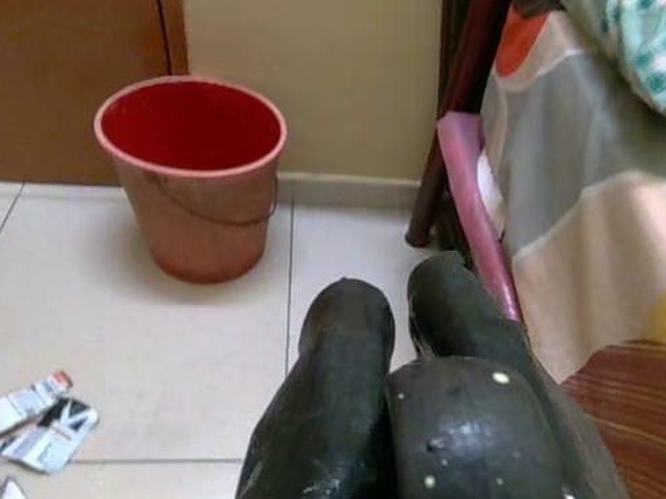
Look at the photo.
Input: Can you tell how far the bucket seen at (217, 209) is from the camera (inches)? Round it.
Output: approximately 34 in
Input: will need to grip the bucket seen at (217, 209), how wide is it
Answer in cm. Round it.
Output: approximately 27 cm
